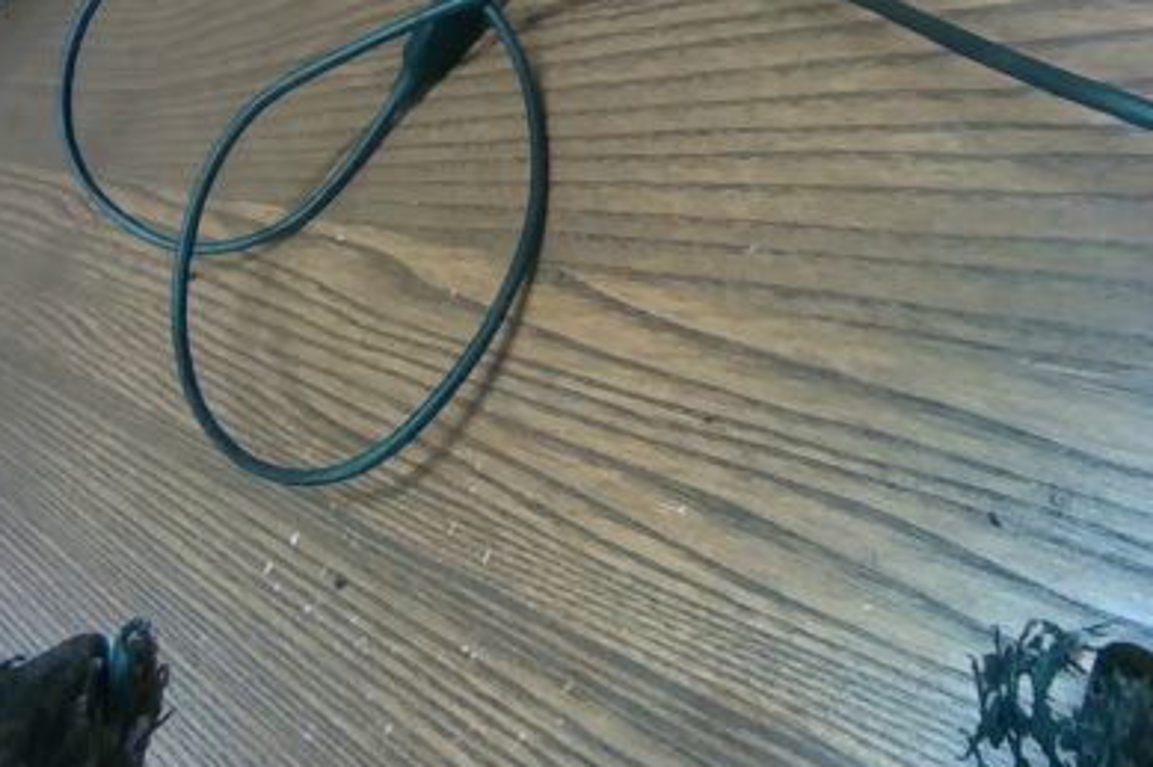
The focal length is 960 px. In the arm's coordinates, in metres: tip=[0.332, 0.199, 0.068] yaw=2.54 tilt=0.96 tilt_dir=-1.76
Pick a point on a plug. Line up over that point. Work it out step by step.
Plug: pixel (449, 34)
Spot straight below the gripper: (864, 722)
Error right in the picture ≈ -0.102 m
Error up in the picture ≈ 0.185 m
Picture right, in the arm's axes = (cos(yaw), sin(yaw)) = (cos(2.54), sin(2.54)) = (-0.824, 0.566)
Picture up, in the arm's axes = (-sin(yaw), cos(yaw)) = (-0.566, -0.824)
Move = error right × picture right + error up × picture up = -0.102 × (-0.824, 0.566) + 0.185 × (-0.566, -0.824) = (-0.021, -0.210) m
New position = tip + move = (0.332, 0.199) + (-0.021, -0.210) = (0.311, -0.011) m
Length of the move = √((-0.021)² + (-0.210)²) = 0.211 m
Lined up before moving (within 0.02 m)? 0.211 ≥ 0.02, so no
